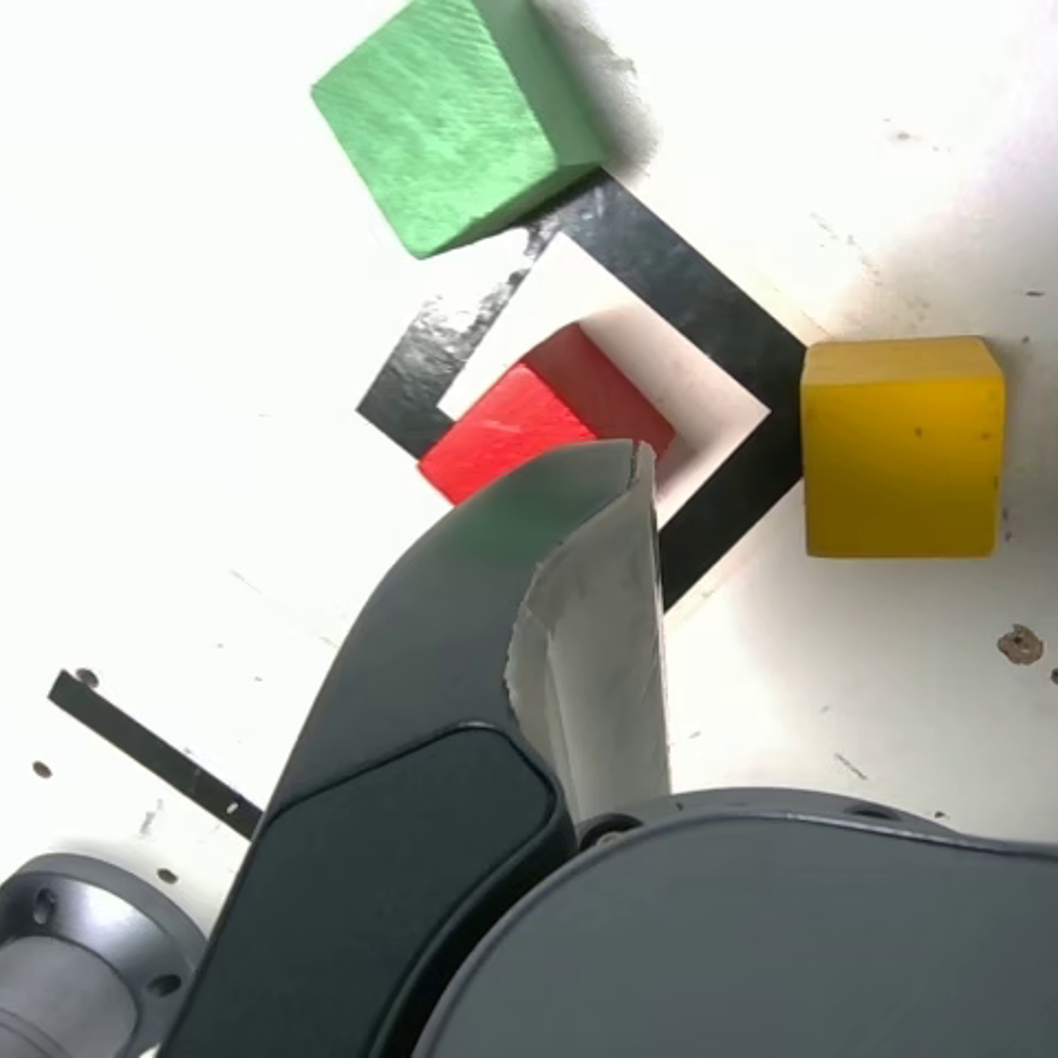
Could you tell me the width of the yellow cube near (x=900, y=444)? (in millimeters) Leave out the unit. 40
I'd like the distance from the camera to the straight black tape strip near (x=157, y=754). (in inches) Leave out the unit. 13.0
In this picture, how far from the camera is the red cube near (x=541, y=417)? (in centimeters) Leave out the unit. 19.3
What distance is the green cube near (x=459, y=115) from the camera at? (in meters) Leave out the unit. 0.169
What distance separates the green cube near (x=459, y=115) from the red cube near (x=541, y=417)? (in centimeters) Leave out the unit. 6.3
